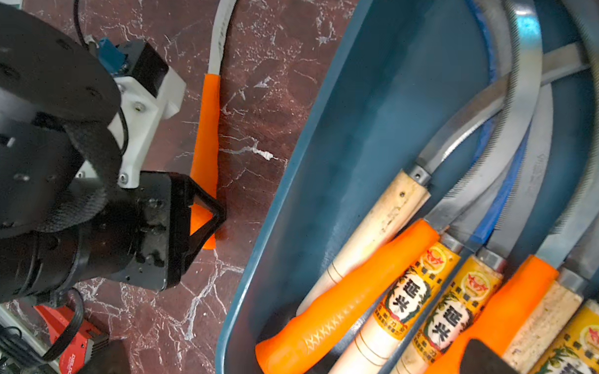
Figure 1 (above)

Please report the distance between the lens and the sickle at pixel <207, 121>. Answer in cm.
29.0 centimetres

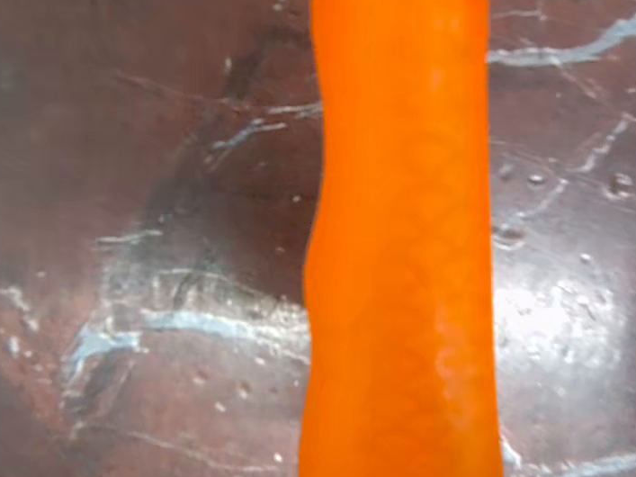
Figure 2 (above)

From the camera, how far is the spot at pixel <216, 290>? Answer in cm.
12.7 centimetres

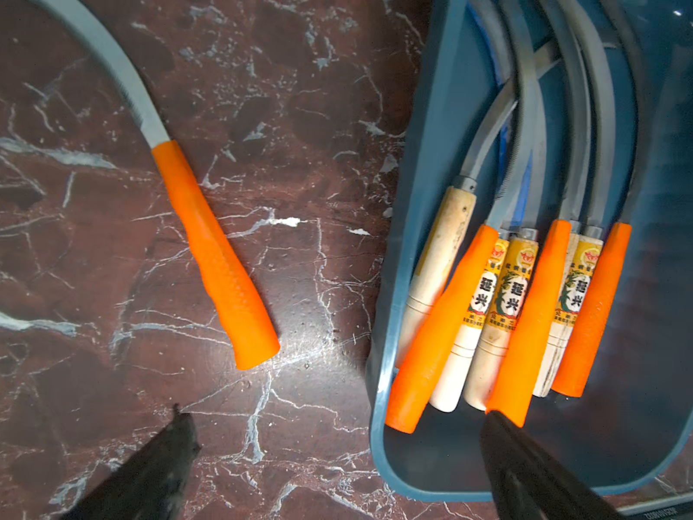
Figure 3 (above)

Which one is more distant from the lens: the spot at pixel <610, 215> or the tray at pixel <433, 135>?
the spot at pixel <610, 215>

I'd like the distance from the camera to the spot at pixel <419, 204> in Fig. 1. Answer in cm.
21.9 centimetres

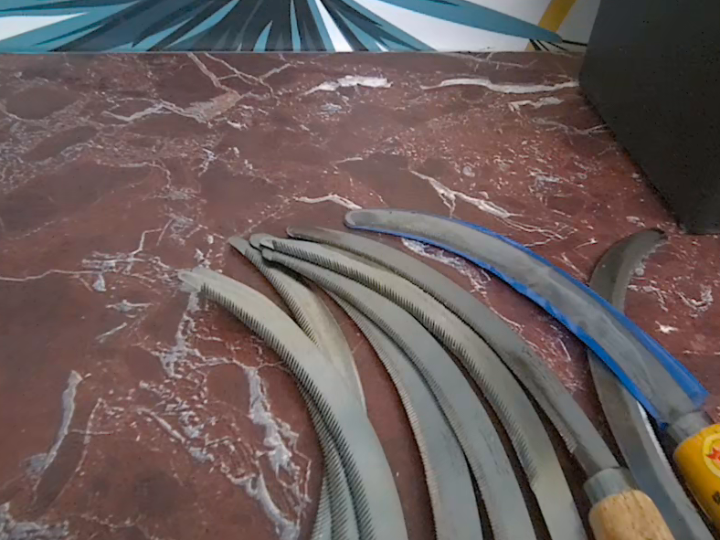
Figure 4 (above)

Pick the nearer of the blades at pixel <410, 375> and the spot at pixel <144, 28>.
the blades at pixel <410, 375>

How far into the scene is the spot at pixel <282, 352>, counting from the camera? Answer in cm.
23.1 centimetres

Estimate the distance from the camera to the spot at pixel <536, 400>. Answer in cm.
23.4 centimetres

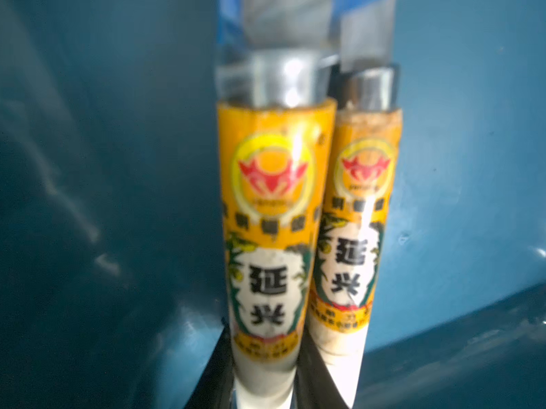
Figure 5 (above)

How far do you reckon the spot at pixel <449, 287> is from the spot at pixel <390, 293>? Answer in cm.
3.4 centimetres

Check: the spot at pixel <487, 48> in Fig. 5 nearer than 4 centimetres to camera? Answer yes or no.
no

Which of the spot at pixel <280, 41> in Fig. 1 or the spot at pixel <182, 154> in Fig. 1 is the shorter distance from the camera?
the spot at pixel <280, 41> in Fig. 1

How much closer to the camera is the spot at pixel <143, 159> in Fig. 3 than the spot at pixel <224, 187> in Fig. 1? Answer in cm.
12.2 centimetres

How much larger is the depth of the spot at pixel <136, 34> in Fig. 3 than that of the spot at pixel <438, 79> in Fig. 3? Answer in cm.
3.2 centimetres

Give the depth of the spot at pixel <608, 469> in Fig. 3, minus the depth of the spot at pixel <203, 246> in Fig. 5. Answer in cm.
14.7 centimetres

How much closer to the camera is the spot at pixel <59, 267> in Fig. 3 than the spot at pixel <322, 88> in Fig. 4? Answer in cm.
19.7 centimetres

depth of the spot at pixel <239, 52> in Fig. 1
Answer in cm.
28.9 centimetres

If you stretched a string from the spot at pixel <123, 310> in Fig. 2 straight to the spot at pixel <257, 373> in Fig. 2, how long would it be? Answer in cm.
3.0 centimetres

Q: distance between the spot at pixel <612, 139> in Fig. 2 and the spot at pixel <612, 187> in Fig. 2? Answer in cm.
1.0 centimetres

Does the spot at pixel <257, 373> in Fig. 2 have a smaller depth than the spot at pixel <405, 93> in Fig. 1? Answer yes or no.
yes

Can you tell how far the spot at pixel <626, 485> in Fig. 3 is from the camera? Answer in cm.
21.9 centimetres

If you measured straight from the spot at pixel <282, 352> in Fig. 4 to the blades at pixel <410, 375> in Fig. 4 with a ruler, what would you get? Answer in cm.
4.9 centimetres

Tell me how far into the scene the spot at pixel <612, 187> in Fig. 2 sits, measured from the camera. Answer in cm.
11.8 centimetres

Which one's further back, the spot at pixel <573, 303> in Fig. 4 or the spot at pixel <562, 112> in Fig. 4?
the spot at pixel <562, 112> in Fig. 4

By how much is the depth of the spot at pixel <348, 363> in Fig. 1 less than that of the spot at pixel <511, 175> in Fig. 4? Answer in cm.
10.1 centimetres

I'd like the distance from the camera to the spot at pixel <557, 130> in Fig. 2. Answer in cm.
11.3 centimetres

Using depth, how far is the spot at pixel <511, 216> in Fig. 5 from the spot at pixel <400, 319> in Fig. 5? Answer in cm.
6.7 centimetres

